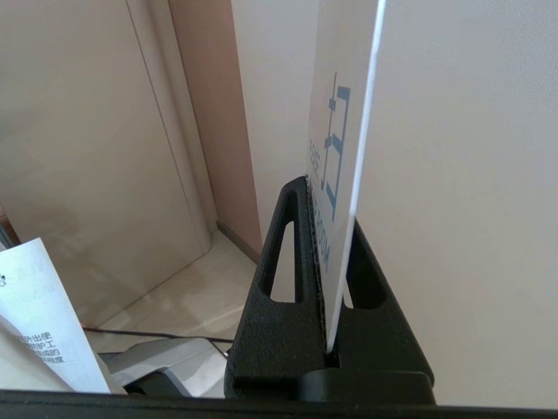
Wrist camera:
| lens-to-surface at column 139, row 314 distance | 102.9 cm. |
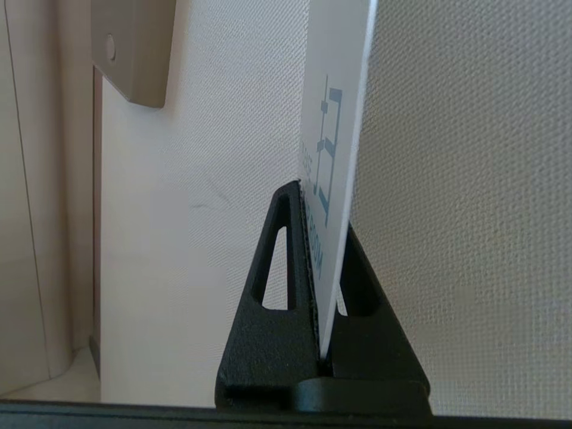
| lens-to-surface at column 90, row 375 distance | 84.4 cm. |
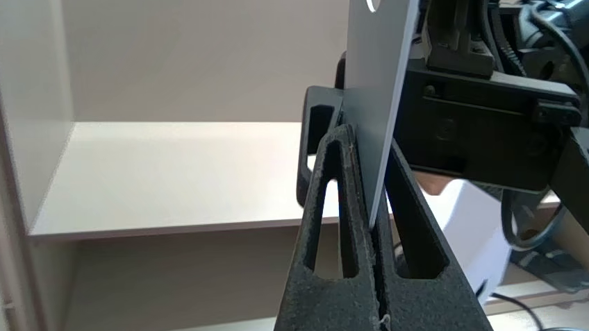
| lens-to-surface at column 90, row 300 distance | 110.5 cm. |
